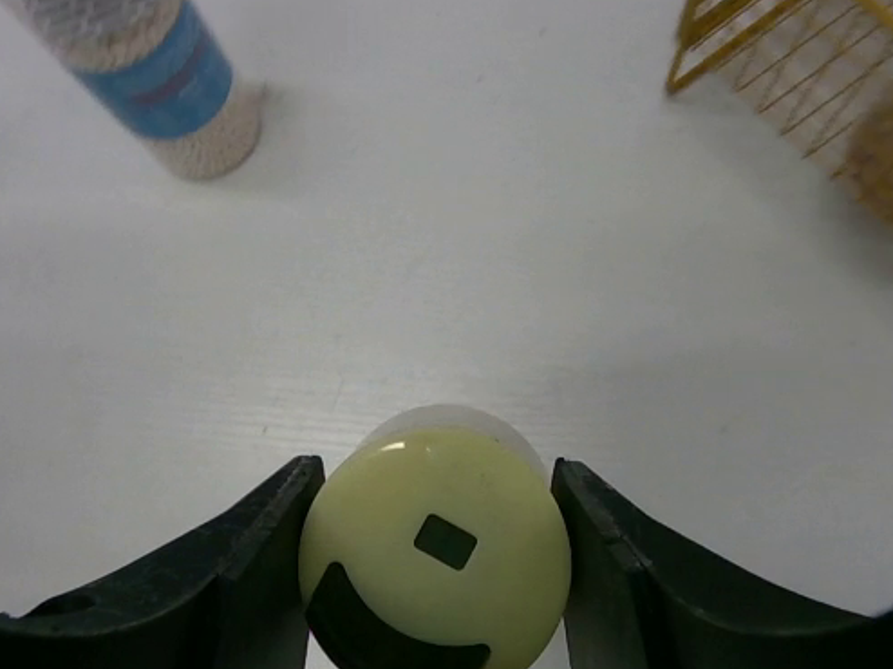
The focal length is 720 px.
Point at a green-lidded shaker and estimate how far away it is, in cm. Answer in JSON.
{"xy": [432, 577], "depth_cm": 11.5}
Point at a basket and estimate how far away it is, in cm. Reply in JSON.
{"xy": [769, 28], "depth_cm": 33.8}
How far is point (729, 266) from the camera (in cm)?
31.5
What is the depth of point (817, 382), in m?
0.299
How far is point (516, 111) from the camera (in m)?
0.344
